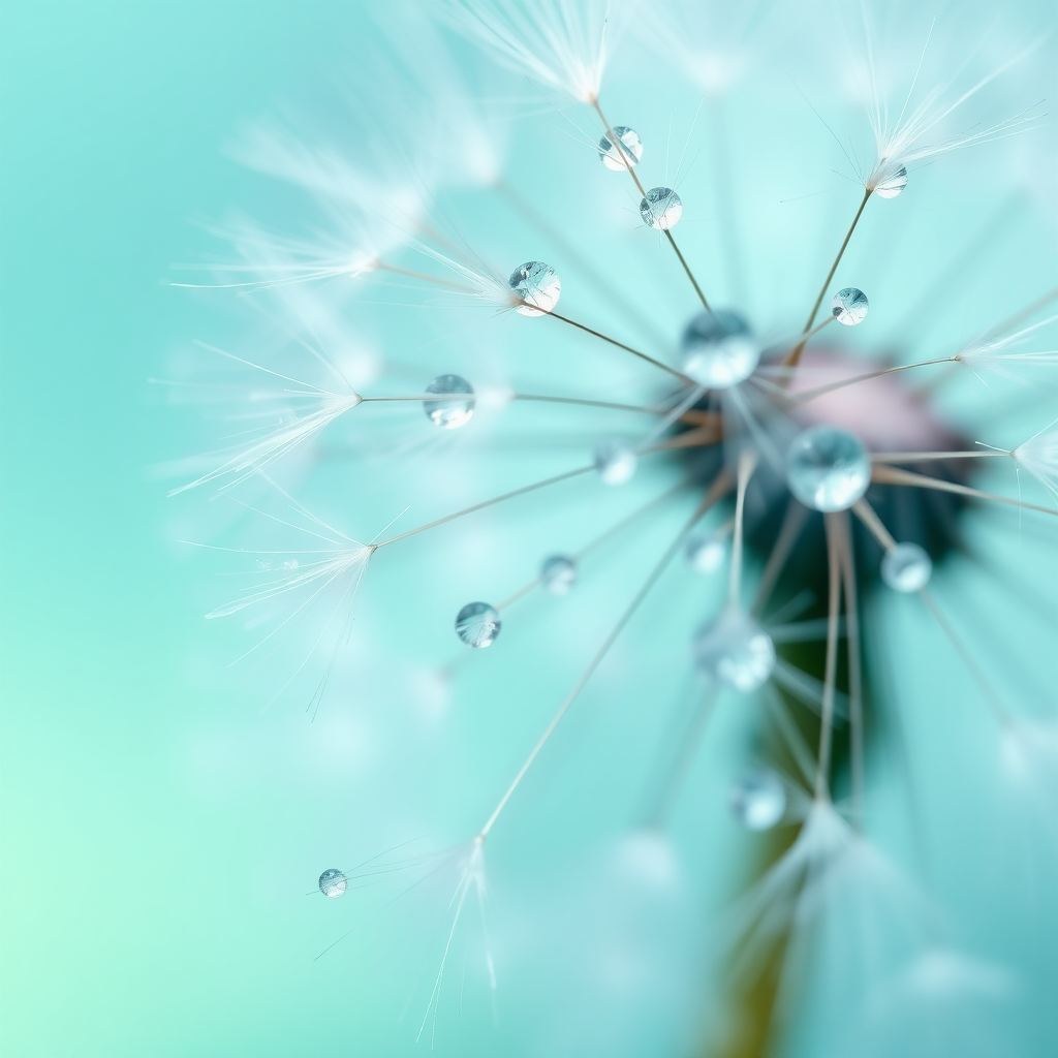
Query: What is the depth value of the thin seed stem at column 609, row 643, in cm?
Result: ~4.1 centimetres
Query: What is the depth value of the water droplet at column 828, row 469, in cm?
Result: ~3.2 centimetres
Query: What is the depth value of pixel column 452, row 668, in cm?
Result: ~4.6 centimetres
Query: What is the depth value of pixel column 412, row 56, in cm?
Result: ~4.6 centimetres
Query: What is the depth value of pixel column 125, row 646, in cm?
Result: ~4.6 centimetres
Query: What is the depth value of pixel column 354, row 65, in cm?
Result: ~4.6 centimetres
